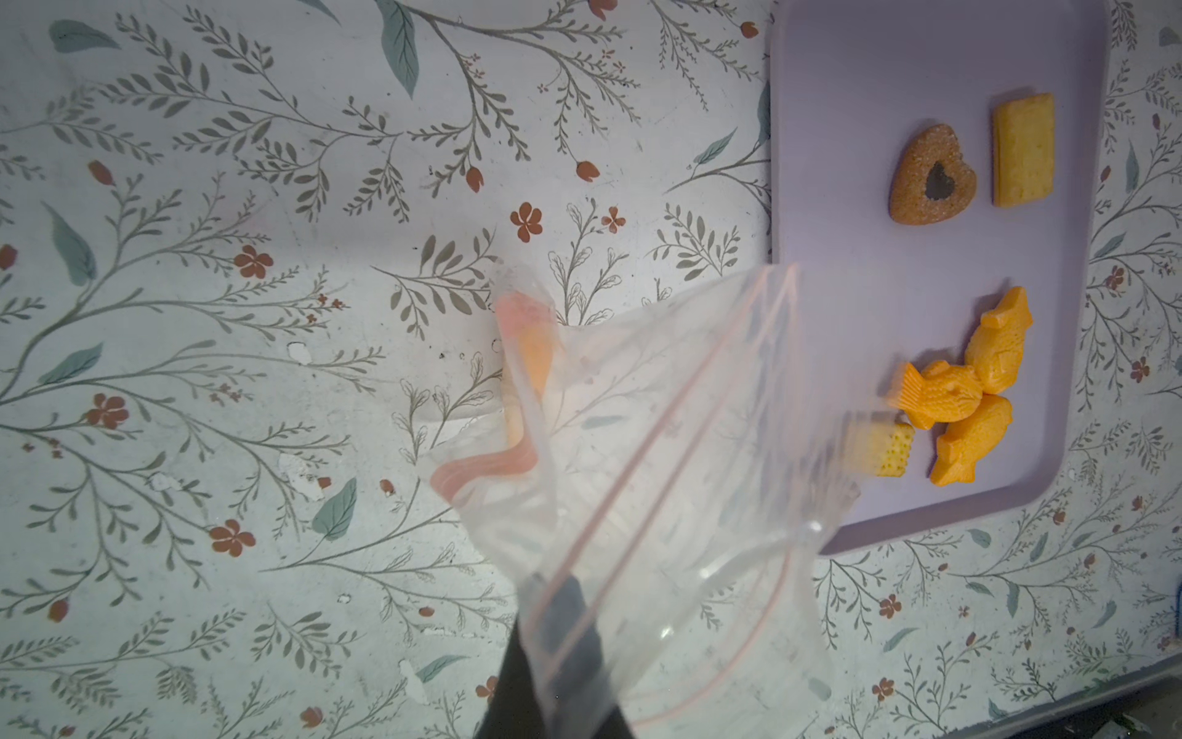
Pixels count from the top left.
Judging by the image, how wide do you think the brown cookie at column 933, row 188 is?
4.4 cm
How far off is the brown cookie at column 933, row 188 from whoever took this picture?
22.8 cm
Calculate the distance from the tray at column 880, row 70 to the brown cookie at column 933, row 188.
6.7 cm
